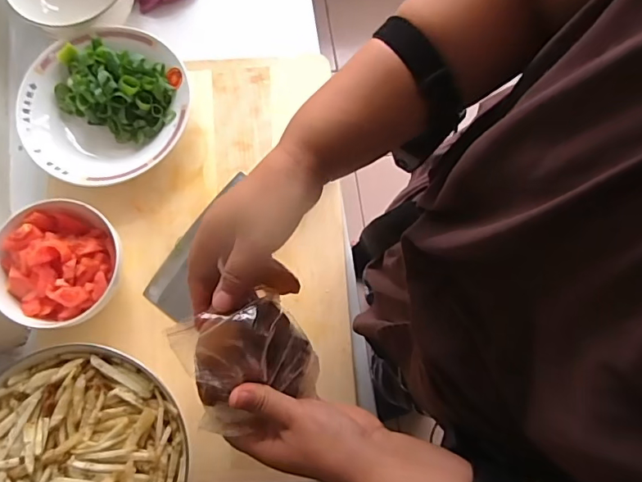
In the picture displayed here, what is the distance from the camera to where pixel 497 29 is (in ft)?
1.067

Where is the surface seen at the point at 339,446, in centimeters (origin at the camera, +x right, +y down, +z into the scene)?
(1.3, 14.9, 35.3)

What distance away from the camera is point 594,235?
231 millimetres

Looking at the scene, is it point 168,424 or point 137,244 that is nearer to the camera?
point 168,424

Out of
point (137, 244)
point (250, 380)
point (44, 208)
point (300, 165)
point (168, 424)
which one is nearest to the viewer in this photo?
point (300, 165)

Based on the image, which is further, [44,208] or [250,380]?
[44,208]

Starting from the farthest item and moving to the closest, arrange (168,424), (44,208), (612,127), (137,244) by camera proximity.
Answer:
1. (137,244)
2. (44,208)
3. (168,424)
4. (612,127)

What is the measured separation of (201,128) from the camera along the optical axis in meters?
0.585

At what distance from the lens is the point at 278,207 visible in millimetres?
336

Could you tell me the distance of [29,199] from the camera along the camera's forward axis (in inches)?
22.73

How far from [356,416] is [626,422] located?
0.193 meters

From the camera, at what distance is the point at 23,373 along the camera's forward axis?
0.432m

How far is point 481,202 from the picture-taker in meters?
0.316

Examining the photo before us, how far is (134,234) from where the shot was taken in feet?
1.786

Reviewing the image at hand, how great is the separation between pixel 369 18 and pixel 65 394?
66.32 inches

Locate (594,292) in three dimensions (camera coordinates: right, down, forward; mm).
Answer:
(131, 25, 240)

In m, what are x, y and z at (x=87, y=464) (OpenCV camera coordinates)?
(-0.206, 0.197, 0.415)

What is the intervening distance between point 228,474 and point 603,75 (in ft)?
1.538

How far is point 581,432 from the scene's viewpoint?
263 millimetres

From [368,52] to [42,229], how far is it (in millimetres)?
378

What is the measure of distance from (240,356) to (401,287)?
0.168 metres

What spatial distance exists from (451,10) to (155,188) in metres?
0.382

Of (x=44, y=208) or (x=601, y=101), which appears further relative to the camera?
(x=44, y=208)
